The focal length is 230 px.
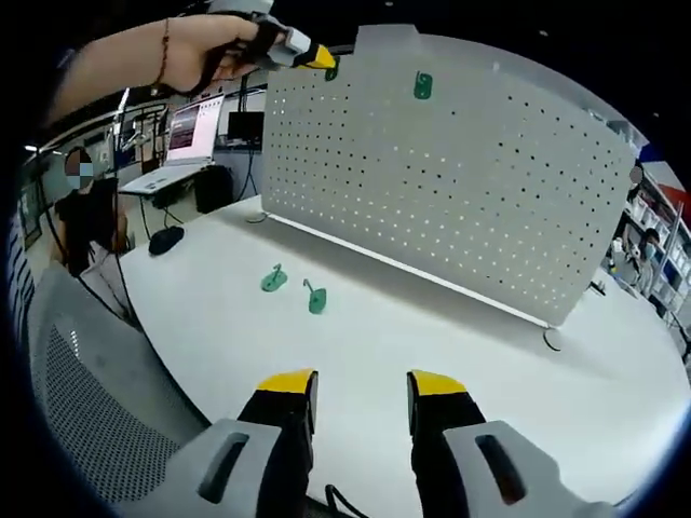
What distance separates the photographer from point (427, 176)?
32.2cm

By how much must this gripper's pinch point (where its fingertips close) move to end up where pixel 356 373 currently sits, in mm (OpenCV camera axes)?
(-14, 63, 101)

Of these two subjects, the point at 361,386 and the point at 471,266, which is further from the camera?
the point at 471,266

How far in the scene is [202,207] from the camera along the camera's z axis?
7.250 feet

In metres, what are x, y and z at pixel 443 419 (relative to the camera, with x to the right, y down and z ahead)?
(0.028, 0.052, 0.061)

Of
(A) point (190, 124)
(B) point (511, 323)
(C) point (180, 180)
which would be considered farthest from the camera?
(A) point (190, 124)

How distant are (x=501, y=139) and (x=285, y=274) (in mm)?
385

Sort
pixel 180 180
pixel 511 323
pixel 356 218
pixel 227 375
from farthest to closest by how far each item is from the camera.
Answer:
pixel 180 180 → pixel 356 218 → pixel 511 323 → pixel 227 375

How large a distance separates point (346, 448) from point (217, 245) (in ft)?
1.38

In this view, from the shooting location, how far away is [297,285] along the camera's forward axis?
1.110 feet

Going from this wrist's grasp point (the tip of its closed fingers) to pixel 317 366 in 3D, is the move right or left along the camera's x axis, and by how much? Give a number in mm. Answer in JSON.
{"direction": "left", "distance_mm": 57}

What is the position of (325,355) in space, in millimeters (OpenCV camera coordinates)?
(-39, 103, 244)

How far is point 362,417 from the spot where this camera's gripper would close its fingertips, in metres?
0.11

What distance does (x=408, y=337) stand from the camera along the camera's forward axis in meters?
0.28

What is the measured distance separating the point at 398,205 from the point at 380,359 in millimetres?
244

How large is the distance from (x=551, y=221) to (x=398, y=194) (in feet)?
0.83

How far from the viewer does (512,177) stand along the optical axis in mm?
257

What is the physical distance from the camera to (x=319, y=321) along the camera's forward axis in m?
0.29

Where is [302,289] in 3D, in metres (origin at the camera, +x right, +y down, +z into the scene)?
(-0.084, 0.036, 0.333)

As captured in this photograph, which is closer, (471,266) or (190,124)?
(471,266)

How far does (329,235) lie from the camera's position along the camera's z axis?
48.1 centimetres

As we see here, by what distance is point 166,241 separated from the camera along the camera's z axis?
354mm

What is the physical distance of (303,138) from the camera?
15.31 inches

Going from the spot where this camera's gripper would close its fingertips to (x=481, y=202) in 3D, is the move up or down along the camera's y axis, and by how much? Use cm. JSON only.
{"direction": "up", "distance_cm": 15.0}

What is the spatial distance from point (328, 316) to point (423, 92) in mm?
355
